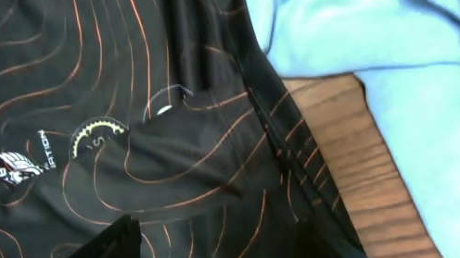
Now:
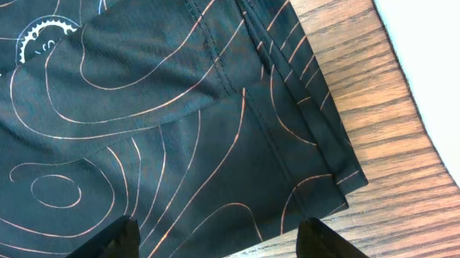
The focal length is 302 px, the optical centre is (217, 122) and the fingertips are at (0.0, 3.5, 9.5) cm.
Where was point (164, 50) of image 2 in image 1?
[198, 154]
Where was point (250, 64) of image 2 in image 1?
[271, 169]
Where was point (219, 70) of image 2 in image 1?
[244, 175]
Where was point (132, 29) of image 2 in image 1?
[171, 135]
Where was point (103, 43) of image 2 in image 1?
[146, 144]
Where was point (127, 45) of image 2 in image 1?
[166, 148]
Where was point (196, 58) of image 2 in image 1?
[224, 164]
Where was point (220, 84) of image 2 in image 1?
[244, 186]
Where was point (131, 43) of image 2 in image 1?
[170, 146]
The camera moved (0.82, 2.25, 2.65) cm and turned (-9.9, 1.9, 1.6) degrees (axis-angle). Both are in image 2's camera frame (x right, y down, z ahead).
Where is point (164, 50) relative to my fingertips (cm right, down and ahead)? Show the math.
Match in image 1: (198, 154)
Lens distortion: small
Without the rotation = (198, 154) rotated by (9.9, -1.9, -1.6) degrees = (188, 102)
Disparity in y = 102 − 50 = 52 px
Pixels from centre = 102 − 122 = -20 px
Depth = (focal length × move down − pixels from centre × move ahead) / disparity = (302 × 2.25 − (-20) × 2.65) / 52 = (679.5 − (-53)) / 52 = 732.5 / 52 = 14.1 cm
Right of the camera = (x − centre x) × depth / focal length = (164 − 217) × 14.1 / 302 = -2.5 cm
Down from the camera = (y − centre y) × depth / focal length = (50 − 122) × 14.1 / 302 = -3.4 cm
Offset = (right, down, depth) − fingertips = (-2.5, -3.4, 14.1) − (0.0, 3.5, 9.5) = (-2.5, -6.9, 4.6) cm
Between the fingers? no
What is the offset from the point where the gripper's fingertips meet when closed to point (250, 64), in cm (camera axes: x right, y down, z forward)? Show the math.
Match in image 1: (271, 169)
Lens distortion: small
Without the rotation = (271, 169) rotated by (9.9, -1.9, -1.6) degrees = (261, 115)
Disparity in y = 115 − 64 = 51 px
Pixels from centre = 115 − 122 = -7 px
Depth = (focal length × move down − pixels from centre × move ahead) / disparity = (302 × 2.25 − (-7) × 2.65) / 51 = (679.5 − (-18.55)) / 51 = 698.05 / 51 = 13.7 cm
Right of the camera = (x − centre x) × depth / focal length = (250 − 217) × 13.7 / 302 = 1.5 cm
Down from the camera = (y − centre y) × depth / focal length = (64 − 122) × 13.7 / 302 = -2.6 cm
Offset = (right, down, depth) − fingertips = (1.5, -2.6, 13.7) − (0.0, 3.5, 9.5) = (1.5, -6.1, 4.2) cm
Between the fingers? no
